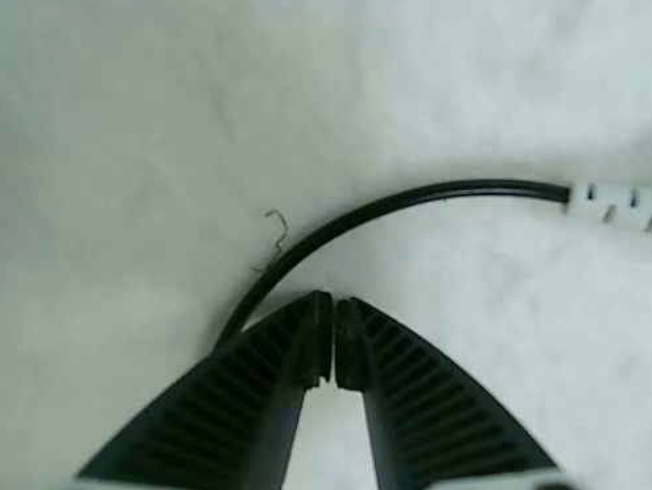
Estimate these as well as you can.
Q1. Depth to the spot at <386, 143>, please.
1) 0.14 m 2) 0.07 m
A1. 1

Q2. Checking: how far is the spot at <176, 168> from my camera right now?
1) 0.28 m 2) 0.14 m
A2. 2

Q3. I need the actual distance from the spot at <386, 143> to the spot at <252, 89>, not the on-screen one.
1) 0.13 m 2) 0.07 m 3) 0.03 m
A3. 3

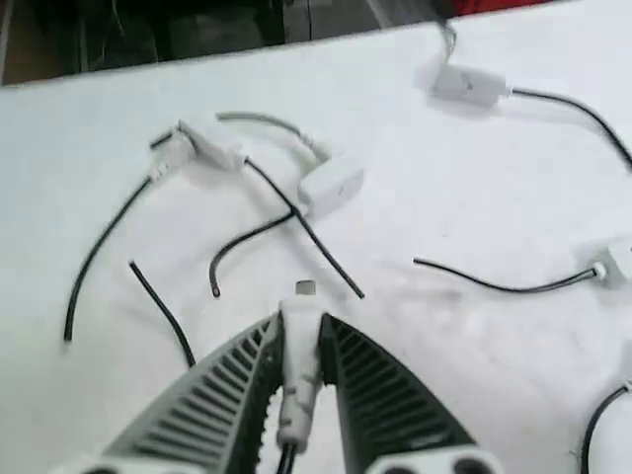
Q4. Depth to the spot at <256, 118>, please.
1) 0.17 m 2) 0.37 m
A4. 2

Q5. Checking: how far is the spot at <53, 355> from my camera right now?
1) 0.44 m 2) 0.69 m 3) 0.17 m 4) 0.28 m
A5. 4

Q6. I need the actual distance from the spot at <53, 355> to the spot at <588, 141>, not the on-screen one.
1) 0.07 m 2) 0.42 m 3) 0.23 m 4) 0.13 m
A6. 2

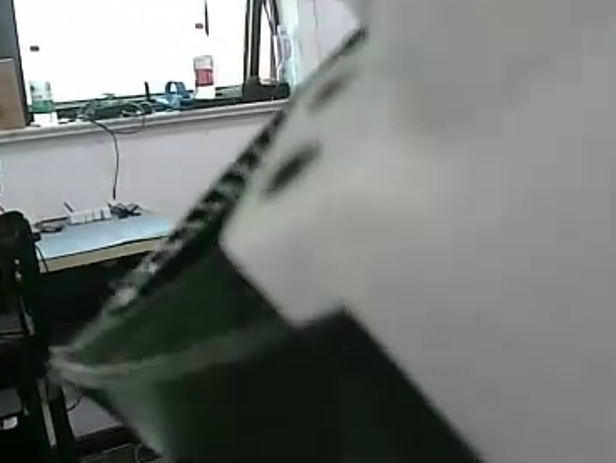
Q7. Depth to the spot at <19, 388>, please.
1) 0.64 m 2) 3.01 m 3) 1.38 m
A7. 3

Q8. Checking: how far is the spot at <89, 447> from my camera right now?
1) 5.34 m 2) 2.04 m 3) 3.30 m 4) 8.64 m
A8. 2

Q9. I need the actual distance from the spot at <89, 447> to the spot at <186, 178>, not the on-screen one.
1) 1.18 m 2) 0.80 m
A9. 2

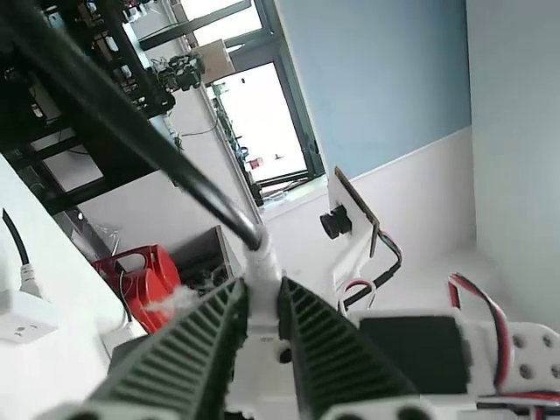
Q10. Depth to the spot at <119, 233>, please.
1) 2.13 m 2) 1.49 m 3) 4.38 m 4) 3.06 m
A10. 1

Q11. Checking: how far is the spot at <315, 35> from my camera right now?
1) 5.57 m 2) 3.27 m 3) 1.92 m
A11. 3

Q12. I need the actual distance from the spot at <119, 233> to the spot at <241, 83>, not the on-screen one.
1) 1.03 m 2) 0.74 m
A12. 1

